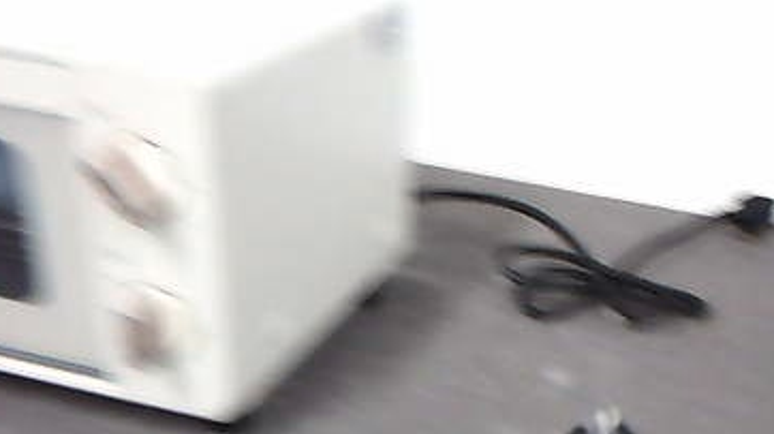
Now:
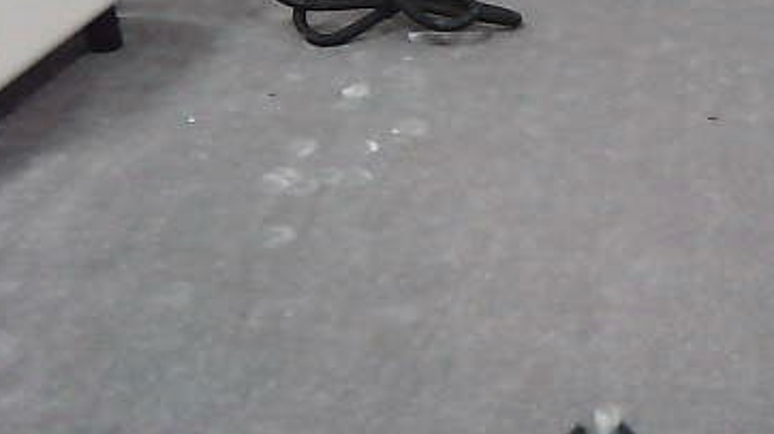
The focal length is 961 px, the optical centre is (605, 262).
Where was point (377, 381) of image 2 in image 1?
out of view
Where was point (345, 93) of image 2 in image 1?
[548, 376]
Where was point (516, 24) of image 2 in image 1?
[703, 315]
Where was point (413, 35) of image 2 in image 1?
[613, 314]
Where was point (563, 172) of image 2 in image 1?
out of view
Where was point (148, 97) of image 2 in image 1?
[392, 362]
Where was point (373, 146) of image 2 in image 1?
out of view
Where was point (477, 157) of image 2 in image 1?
out of view
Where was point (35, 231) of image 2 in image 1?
out of view
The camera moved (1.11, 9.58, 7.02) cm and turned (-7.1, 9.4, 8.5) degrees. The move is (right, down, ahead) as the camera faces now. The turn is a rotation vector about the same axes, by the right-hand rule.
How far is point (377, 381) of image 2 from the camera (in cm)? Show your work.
In image 1: out of view, so can't triangulate
Estimated depth ≈ 31.2 cm
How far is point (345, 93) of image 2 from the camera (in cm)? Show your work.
In image 1: (548, 376)
Lens distortion: small
Corrected for the turn = (548, 376) rotated by (7.1, -9.4, -8.5) degrees = (397, 277)
Disparity in y = 277 - 93 = 184 px
Pixels from centre = 277 - 262 = 15 px
Depth = (focal length · move down - pixels from centre · move ahead) / disparity = (961 · 9.58 - 15 · 7.02) / 184 = (9206.38 - 105.3) / 184 = 9101.08 / 184 = 49.5 cm
